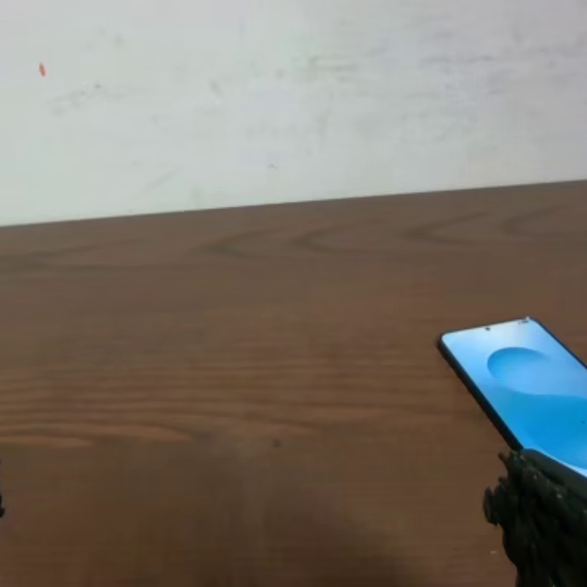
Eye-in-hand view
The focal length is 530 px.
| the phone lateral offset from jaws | Right by 18 centimeters |
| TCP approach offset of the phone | 17 centimeters |
